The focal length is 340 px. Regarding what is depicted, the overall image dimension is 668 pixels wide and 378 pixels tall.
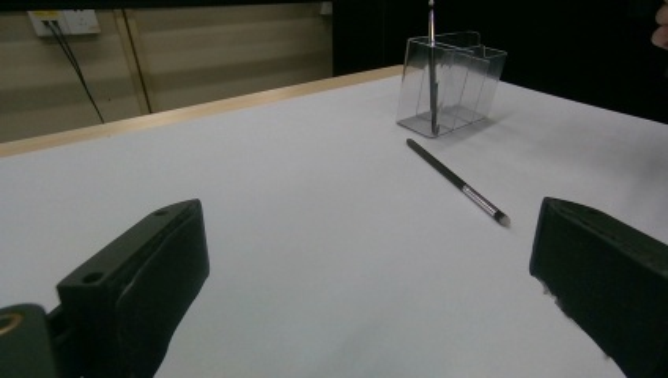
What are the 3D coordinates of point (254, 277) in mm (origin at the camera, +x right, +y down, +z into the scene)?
(-51, 56, 218)

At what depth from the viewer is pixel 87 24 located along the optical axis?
1124 mm

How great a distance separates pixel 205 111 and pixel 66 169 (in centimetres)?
21.4

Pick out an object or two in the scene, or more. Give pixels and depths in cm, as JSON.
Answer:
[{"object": "organizer", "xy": [452, 82], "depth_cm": 36.9}]

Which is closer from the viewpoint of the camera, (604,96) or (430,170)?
(430,170)

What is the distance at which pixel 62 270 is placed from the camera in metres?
0.21

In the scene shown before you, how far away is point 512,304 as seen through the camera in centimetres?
21.0

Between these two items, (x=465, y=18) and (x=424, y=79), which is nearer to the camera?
(x=424, y=79)

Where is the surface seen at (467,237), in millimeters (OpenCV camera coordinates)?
(101, 36, 260)

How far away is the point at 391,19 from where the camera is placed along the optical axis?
55.45 inches

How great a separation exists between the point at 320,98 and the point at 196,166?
23.0 cm

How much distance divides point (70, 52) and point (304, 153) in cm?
122.6

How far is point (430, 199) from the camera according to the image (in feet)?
0.98

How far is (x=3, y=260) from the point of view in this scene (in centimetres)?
21.8

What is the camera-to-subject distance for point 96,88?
1.23 meters

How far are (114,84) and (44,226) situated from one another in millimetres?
1260

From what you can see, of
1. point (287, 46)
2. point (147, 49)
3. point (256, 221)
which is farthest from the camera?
point (287, 46)

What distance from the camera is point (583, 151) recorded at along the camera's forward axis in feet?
1.28
